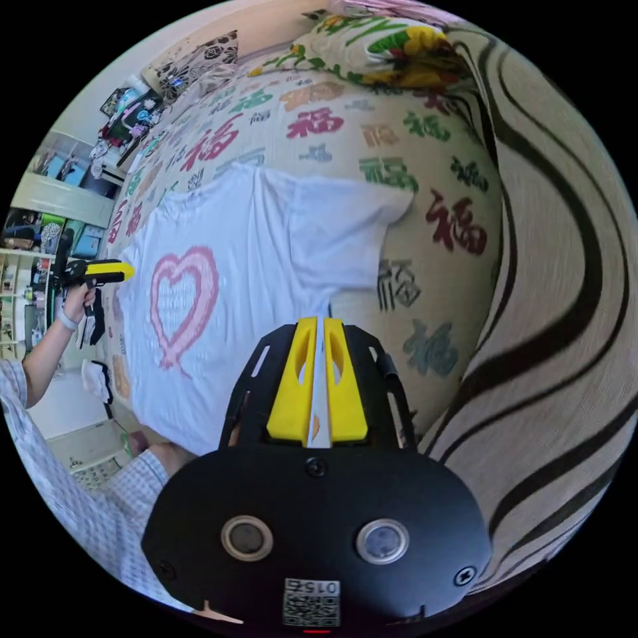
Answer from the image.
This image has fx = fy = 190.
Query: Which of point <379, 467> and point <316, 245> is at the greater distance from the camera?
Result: point <316, 245>
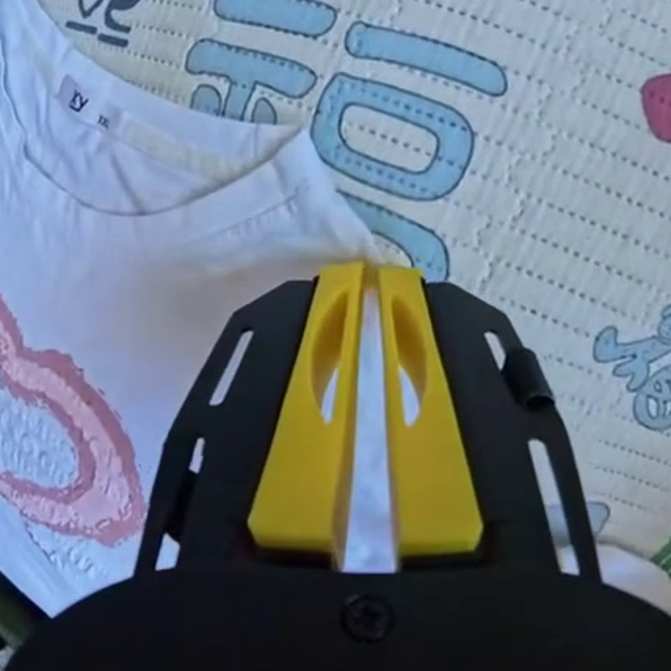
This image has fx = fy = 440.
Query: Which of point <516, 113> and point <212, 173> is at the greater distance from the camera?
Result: point <212, 173>
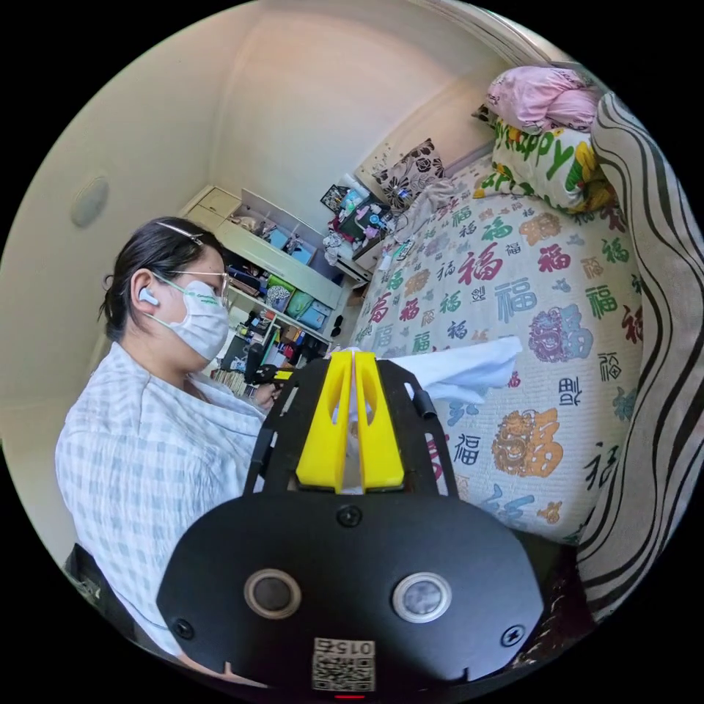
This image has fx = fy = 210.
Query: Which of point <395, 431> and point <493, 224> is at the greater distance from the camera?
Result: point <493, 224>
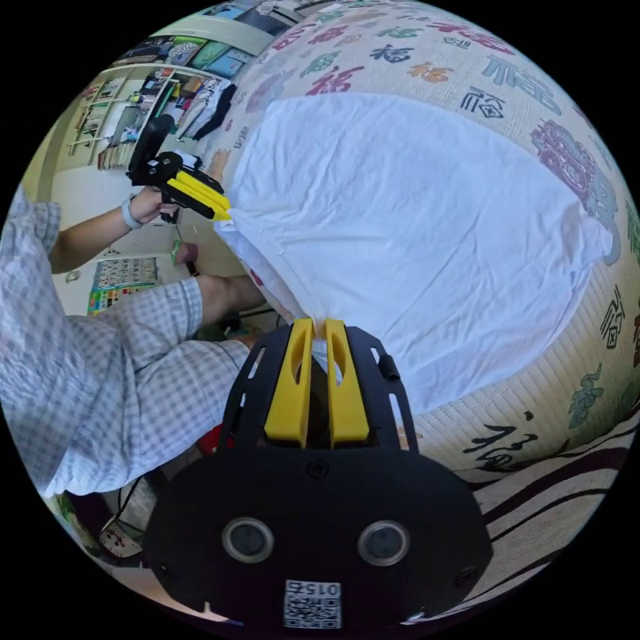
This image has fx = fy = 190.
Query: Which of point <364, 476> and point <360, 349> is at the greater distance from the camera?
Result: point <360, 349>
